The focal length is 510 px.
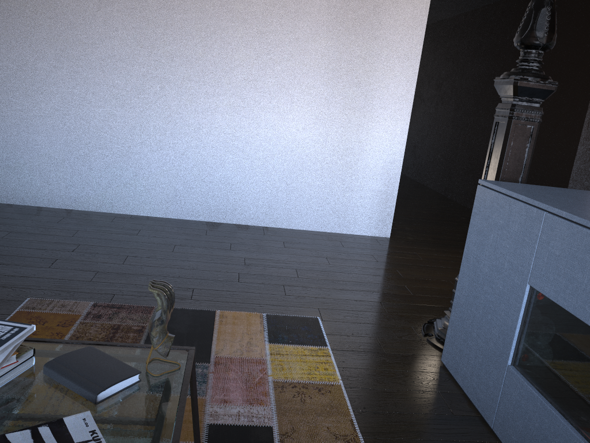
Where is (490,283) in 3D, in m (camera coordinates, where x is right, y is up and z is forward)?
(0.74, -0.22, 1.93)

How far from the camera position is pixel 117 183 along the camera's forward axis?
4031mm

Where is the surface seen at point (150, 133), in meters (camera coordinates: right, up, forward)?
(-1.12, 0.71, 3.96)

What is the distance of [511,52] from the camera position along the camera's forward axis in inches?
219

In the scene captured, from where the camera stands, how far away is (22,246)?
10.2 ft

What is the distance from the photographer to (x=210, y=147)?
404 centimetres

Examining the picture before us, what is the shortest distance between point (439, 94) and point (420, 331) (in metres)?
5.65

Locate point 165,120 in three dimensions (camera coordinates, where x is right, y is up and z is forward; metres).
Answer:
(-1.00, 0.81, 3.95)

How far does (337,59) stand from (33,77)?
2.28 m

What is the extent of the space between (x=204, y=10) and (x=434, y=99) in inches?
188

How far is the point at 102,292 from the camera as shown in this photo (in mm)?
2604

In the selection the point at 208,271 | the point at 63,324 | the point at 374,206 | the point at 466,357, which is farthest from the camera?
the point at 374,206

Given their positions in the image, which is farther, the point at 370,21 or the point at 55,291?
the point at 370,21

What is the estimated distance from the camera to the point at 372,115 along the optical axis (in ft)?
13.5

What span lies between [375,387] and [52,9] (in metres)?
3.43

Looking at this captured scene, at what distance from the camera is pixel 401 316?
2754 millimetres

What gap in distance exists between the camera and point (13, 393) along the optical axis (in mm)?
1078

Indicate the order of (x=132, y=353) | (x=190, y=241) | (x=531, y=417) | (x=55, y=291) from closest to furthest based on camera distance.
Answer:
1. (x=132, y=353)
2. (x=531, y=417)
3. (x=55, y=291)
4. (x=190, y=241)

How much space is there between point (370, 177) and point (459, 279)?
7.04ft

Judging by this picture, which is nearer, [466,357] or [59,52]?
[466,357]

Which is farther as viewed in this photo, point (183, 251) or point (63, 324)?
point (183, 251)

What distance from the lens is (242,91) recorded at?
395 centimetres

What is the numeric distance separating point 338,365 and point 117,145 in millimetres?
2662
